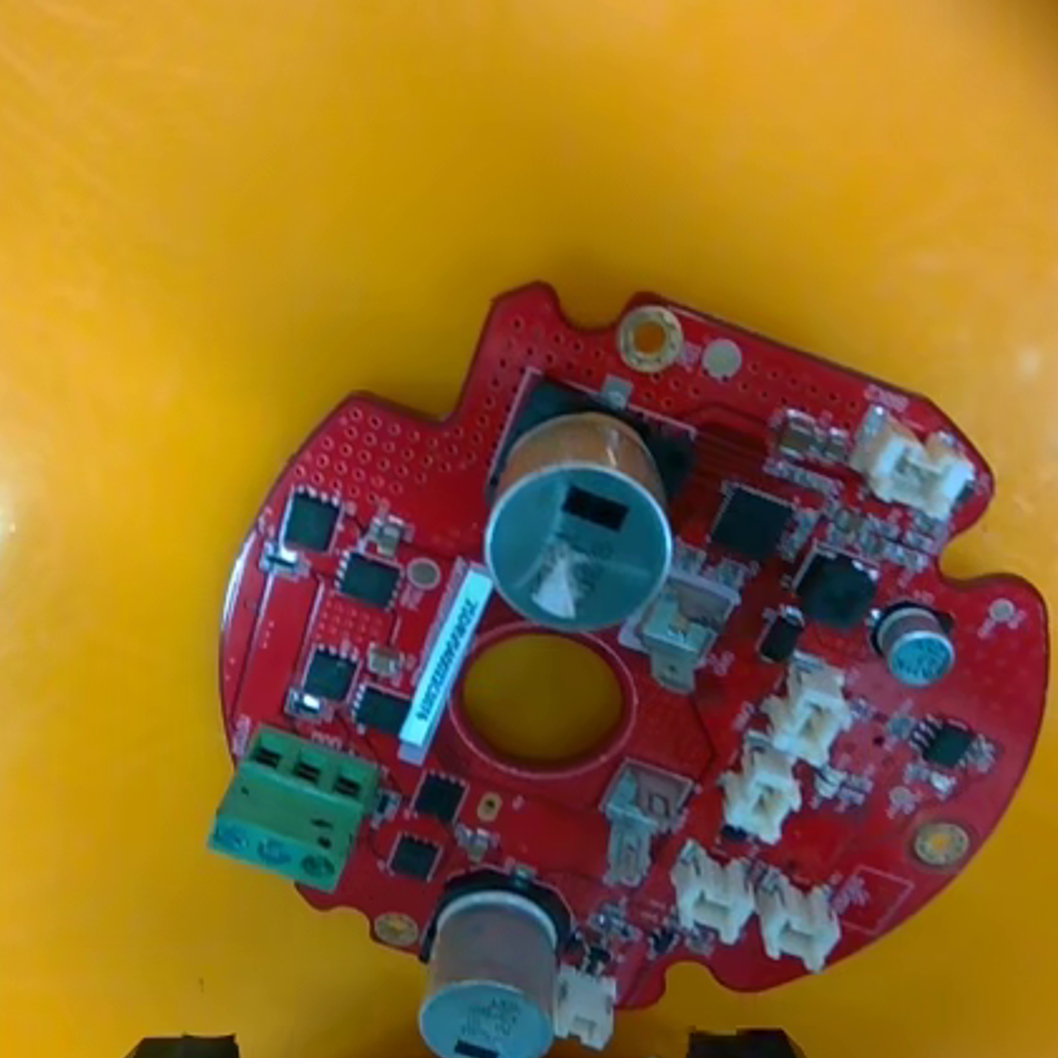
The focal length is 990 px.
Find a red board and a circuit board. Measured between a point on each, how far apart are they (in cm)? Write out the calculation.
Red board: at (438, 486), depth ≈ 10.1 cm
Circuit board: at (772, 742), depth ≈ 10.4 cm
Gap in the image plane ≈ 4.4 cm
Depth gap = 10.4 - 10.1 = 0.3 cm
Total distance = √(gap in the image plane² + depth gap²) = √(4.4² + 0.3²) = 4.4 cm
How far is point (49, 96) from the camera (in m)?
0.086
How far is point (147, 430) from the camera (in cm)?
10.2
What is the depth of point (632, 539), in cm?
8.4
